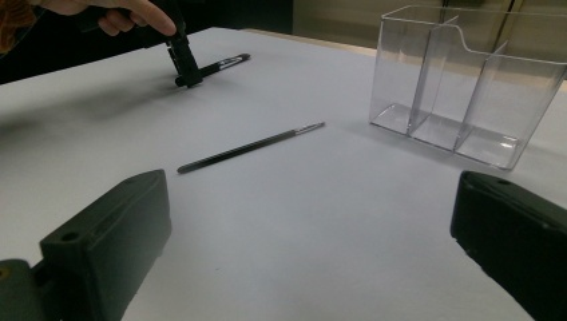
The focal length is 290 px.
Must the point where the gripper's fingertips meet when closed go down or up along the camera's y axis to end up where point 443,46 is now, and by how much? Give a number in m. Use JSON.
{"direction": "up", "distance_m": 0.091}

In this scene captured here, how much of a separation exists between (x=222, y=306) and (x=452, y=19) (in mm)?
282

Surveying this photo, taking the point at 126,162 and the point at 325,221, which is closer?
the point at 325,221

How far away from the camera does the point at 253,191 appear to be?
0.745ft

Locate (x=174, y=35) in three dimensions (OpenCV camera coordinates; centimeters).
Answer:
(-12.8, -14.7, 34.1)

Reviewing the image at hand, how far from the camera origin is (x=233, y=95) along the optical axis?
37.0 cm

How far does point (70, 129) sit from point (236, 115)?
0.620 feet

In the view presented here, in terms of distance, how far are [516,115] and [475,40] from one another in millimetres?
84

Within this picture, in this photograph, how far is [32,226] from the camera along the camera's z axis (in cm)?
21.3

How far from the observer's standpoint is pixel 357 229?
0.192 metres

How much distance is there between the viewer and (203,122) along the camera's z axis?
319mm

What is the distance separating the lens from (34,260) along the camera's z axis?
189 mm

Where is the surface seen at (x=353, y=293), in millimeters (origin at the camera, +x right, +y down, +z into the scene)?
(39, 73, 158)

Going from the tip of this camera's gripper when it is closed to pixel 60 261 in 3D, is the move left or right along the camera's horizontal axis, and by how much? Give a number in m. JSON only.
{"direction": "left", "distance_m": 0.049}

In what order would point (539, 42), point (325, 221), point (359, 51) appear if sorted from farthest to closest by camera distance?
point (359, 51) > point (539, 42) > point (325, 221)

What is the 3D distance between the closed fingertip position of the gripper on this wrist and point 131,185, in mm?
61

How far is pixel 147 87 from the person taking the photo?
1.344ft

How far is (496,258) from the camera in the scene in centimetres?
7.4

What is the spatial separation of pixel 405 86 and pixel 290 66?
227 mm

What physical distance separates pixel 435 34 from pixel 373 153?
10.2 centimetres

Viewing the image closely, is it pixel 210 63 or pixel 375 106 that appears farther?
pixel 210 63

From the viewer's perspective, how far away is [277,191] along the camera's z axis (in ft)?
0.739

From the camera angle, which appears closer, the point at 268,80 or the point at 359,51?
the point at 268,80

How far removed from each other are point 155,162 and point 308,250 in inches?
6.54

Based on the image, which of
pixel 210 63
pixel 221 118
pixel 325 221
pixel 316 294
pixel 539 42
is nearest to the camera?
pixel 316 294

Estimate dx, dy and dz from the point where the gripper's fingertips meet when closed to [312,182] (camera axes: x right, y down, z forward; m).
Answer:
(0.014, 0.012, 0.119)

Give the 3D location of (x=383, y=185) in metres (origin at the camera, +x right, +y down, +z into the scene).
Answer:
(0.077, 0.020, 0.223)
